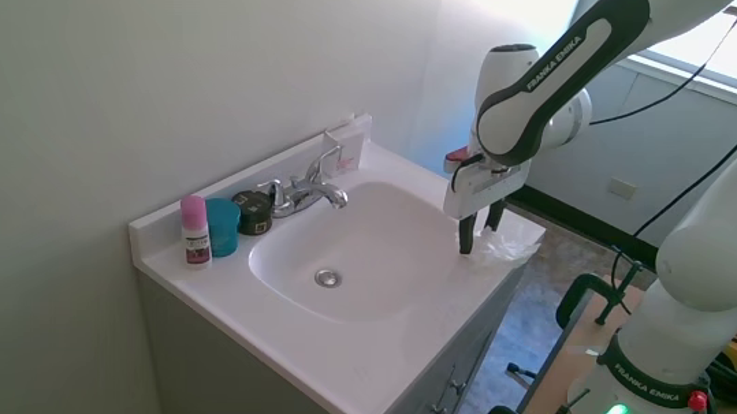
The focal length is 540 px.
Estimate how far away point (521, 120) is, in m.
0.693
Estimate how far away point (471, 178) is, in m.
0.849
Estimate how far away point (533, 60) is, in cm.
76.9
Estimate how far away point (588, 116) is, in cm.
76.4
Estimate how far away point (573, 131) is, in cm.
75.8
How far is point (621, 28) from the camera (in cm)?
58.6
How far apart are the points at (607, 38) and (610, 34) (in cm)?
0.5
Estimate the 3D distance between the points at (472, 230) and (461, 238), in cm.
2.8
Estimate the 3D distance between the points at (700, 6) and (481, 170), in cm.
35.4
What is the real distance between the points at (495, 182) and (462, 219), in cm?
8.1
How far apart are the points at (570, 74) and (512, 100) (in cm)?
7.9
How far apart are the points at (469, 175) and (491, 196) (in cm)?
9.0
